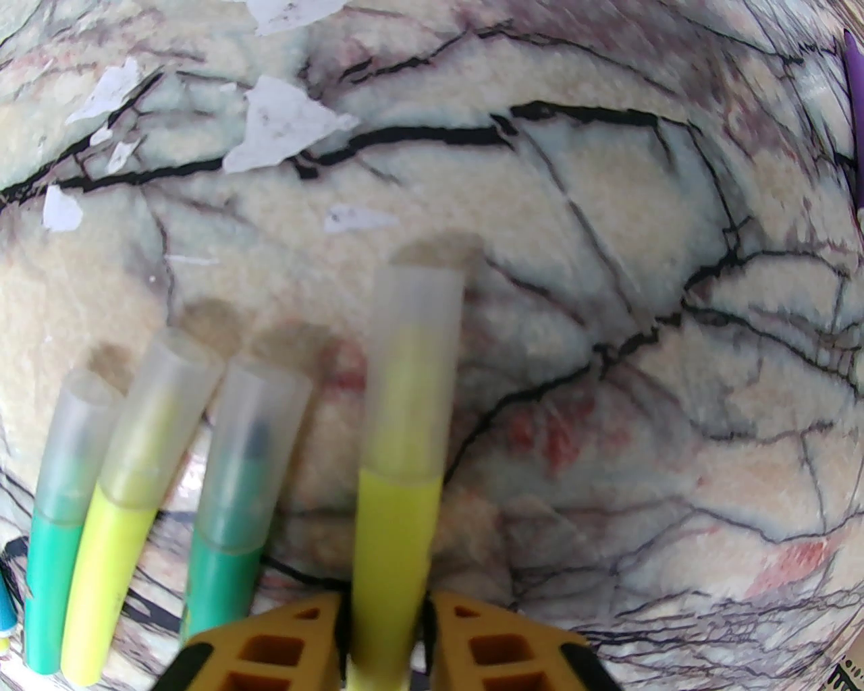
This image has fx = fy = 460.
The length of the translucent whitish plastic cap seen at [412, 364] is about 4 cm.
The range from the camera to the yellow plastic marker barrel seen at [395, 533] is 8 cm.
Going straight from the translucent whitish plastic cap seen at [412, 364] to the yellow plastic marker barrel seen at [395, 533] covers 3 cm.
